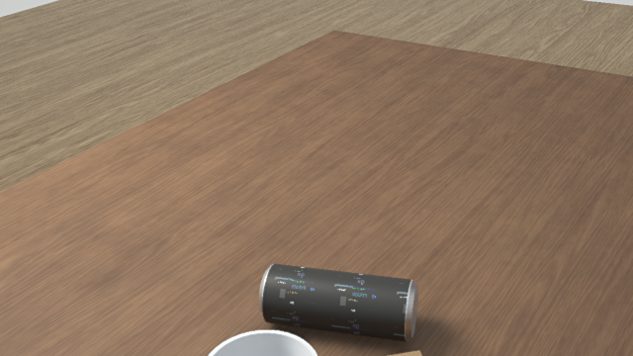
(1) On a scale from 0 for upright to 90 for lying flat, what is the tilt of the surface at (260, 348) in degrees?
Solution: Approx. 10 deg
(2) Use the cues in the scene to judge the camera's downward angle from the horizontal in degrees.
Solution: Approx. 28 deg
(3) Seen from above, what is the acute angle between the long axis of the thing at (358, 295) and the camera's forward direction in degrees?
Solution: Approx. 74 deg
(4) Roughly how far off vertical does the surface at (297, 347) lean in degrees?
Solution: Approx. 11 deg
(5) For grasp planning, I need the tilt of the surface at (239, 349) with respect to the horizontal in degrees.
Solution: Approx. 80 deg
